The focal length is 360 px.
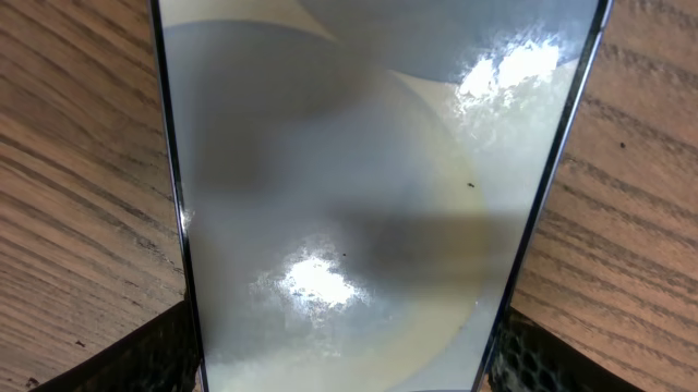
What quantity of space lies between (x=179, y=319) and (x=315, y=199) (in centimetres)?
4.4

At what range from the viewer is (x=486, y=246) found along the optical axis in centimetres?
7.9

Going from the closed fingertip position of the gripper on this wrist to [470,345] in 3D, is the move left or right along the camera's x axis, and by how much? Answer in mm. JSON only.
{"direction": "right", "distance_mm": 31}

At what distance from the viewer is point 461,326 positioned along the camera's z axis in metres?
0.086

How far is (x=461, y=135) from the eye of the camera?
0.070 meters

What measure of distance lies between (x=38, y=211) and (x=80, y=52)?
4.1 cm

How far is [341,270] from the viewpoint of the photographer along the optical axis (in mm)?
81

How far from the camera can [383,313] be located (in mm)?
85

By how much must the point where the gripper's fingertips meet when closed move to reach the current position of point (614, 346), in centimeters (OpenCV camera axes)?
(7.6, 0.9, 0.4)

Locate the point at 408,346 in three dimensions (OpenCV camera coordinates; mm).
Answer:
(15, 37, 88)

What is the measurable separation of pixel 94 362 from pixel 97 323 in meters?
0.045

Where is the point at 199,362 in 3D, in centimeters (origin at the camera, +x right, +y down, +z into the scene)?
(-3.9, 4.3, 9.2)

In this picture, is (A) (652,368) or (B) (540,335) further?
(A) (652,368)

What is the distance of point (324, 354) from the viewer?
0.294 ft

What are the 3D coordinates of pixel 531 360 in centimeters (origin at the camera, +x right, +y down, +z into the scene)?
(3.8, 3.5, 7.4)

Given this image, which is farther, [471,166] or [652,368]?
[652,368]

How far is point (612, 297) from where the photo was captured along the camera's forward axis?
0.300 feet

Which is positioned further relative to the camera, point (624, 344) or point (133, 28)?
point (624, 344)

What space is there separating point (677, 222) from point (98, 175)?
135 millimetres

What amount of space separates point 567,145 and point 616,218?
24mm

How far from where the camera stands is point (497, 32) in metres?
0.063

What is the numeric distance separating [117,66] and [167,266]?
0.048 metres

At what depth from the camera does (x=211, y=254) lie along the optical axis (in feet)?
0.266

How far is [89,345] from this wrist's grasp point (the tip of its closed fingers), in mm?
76
